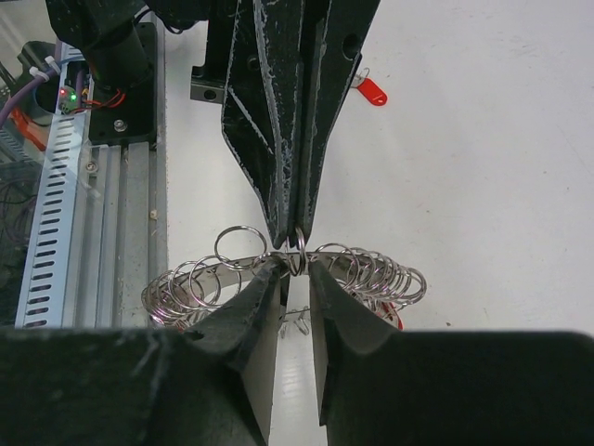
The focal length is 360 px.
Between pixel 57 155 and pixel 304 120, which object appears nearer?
pixel 304 120

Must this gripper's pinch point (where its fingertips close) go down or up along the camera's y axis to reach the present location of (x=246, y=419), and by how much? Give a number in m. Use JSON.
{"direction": "down", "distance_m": 0.019}

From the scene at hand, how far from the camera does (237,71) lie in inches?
6.28

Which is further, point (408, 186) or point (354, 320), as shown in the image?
point (408, 186)

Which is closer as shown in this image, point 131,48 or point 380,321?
point 380,321

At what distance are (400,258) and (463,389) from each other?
0.314 meters

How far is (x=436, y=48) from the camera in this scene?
1.558 ft

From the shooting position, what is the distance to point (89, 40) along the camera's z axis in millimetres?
340

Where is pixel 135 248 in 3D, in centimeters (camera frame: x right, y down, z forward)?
(-15.3, 2.2, 33.6)

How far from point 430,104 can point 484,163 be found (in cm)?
9.6

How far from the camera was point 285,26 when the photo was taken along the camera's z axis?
0.129 m

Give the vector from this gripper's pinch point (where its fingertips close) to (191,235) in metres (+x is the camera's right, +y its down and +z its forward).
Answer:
(-0.099, -0.008, 0.191)

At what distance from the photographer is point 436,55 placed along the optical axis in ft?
1.538

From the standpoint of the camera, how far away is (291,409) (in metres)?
0.274

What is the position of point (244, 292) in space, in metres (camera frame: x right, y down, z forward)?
(-0.016, 0.020, 0.107)

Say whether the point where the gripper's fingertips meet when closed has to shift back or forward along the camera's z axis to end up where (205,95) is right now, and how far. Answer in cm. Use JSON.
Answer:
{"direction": "forward", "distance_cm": 3.1}

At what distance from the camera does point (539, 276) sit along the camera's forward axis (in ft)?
1.077

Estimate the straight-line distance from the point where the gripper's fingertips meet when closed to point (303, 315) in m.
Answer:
0.163

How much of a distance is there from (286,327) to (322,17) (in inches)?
9.09

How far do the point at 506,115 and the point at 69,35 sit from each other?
472mm

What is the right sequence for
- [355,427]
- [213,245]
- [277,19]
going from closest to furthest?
[355,427], [277,19], [213,245]

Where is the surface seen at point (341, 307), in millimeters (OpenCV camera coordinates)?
(11, 21, 95)

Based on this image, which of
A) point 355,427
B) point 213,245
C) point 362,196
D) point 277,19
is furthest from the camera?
point 362,196

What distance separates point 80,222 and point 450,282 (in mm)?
353

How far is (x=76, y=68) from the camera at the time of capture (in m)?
0.447

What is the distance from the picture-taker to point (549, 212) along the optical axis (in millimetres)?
361

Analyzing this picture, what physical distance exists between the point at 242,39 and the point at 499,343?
15.3 cm
